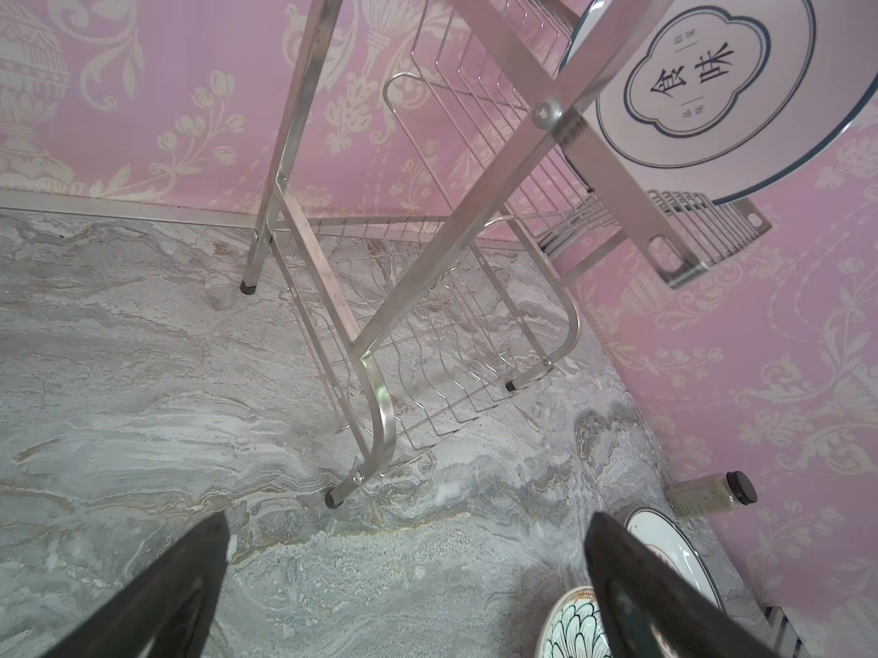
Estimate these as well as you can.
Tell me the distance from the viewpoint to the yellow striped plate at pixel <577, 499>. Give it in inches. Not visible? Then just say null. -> null
